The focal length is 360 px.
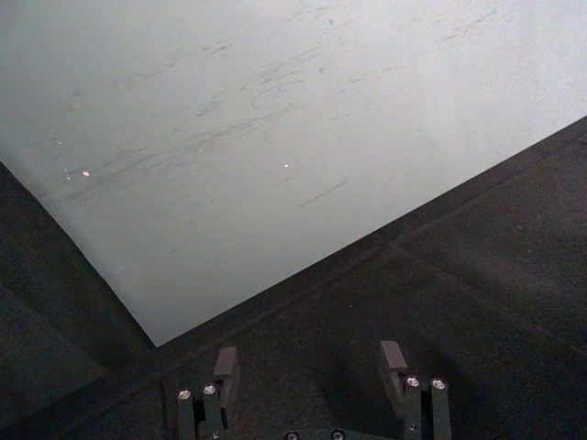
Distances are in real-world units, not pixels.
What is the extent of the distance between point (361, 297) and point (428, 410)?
22.1 centimetres

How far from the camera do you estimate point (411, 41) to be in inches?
28.53

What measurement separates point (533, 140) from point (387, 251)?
76.4 cm

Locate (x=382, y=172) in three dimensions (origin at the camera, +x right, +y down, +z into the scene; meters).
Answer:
(0.191, -0.092, 0.794)

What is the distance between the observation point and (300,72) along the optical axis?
0.670m

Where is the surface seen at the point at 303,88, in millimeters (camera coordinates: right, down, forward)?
(15, -238, 680)

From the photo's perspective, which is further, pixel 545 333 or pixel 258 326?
pixel 258 326

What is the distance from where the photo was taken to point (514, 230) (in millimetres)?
375

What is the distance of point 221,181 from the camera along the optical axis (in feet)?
2.240

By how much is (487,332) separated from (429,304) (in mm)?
51

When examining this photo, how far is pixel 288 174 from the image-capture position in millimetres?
722

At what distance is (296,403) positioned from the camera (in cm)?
28.3

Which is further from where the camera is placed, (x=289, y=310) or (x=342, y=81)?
(x=342, y=81)

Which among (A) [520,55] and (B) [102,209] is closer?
(B) [102,209]

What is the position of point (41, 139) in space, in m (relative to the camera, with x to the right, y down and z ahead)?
(-0.403, -0.119, 0.570)

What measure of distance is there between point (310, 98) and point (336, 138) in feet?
0.318

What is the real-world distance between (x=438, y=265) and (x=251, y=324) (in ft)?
0.669

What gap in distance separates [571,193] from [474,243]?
13.5cm

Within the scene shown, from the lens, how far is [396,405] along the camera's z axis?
0.150m

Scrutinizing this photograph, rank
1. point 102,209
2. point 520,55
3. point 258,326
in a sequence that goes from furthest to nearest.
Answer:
point 520,55 > point 102,209 > point 258,326

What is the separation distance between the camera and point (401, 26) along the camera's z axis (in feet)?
2.321

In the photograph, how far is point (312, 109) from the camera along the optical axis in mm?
699

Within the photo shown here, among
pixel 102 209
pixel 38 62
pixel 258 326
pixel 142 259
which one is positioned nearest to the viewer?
pixel 258 326
